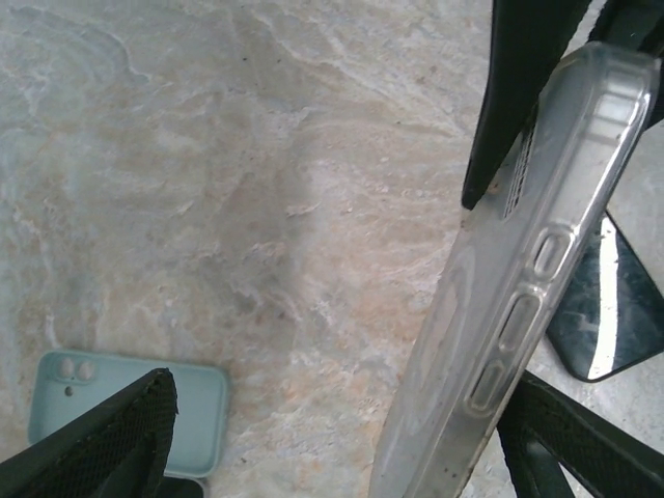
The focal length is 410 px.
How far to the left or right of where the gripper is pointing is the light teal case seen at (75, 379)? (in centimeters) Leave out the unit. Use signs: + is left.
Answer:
19.6
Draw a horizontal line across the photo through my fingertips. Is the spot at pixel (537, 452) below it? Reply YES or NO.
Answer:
YES.
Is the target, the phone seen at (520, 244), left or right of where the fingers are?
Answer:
right
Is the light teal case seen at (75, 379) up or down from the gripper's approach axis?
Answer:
down
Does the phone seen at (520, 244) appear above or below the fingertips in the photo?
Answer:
Above.
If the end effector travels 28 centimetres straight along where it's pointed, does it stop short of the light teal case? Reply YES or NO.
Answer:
NO.
